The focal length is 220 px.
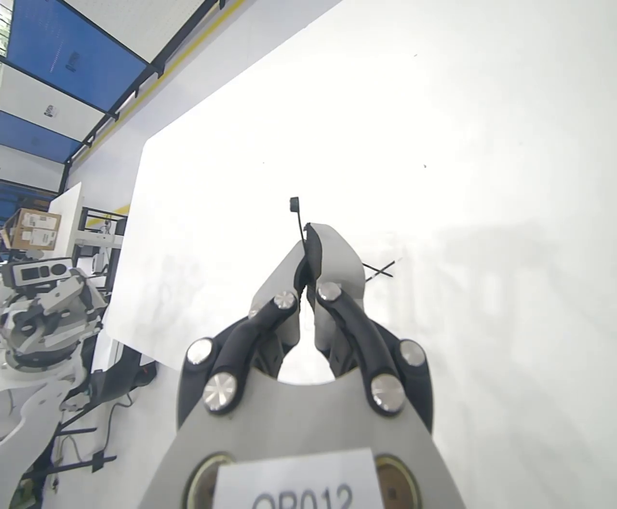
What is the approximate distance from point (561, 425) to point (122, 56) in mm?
3567

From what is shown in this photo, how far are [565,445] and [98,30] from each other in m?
3.464

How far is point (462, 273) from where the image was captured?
0.189m

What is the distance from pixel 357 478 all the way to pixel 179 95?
2.792m

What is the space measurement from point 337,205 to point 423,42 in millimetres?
215

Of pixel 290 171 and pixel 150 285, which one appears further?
pixel 150 285

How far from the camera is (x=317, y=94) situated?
328 millimetres

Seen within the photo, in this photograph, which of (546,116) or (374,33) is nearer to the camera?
(546,116)

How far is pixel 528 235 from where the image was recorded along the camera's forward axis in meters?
0.171

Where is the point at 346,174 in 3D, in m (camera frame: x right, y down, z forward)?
(0.027, -0.082, 0.277)

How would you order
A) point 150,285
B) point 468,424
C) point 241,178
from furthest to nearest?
point 150,285
point 241,178
point 468,424

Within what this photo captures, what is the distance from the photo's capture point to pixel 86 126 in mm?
2757

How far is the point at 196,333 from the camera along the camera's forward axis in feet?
1.252

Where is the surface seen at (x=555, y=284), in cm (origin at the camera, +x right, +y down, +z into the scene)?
(16.9, 3.4, 15.8)

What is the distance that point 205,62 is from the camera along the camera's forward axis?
1.890 meters

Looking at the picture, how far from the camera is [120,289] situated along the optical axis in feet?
1.801

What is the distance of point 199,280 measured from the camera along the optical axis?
0.405 metres

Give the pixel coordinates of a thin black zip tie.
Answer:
(299, 222)
